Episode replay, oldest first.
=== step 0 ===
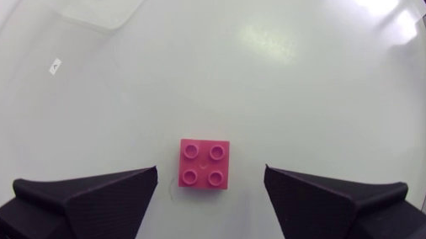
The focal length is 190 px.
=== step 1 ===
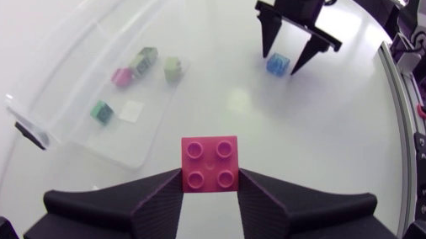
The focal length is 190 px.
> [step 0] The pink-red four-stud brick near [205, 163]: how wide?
3.2 cm.
